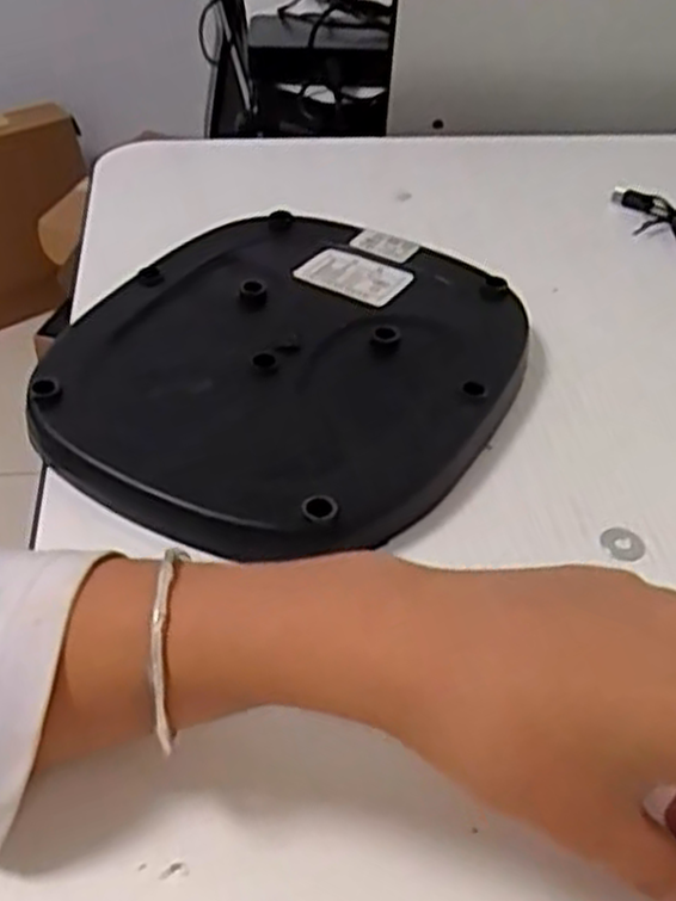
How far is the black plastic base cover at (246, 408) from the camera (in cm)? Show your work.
Opposite edges: (28, 386), (520, 386)
True size ≈ 21.7 cm
Size in the image = 520 - 28 = 492 px
Focal length ≈ 930 px
Depth = focal length * true size / size in the image = 930 * 21.7 / 492 = 41.0 cm
